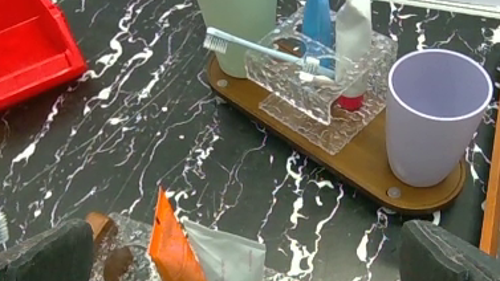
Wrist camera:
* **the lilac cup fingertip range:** 0.332 m
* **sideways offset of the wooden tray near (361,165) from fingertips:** Right: 0.094 m
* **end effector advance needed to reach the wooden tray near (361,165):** 0.231 m
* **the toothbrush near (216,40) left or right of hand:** Left
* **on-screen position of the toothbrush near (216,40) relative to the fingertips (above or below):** Above
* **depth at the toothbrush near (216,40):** 0.424 m
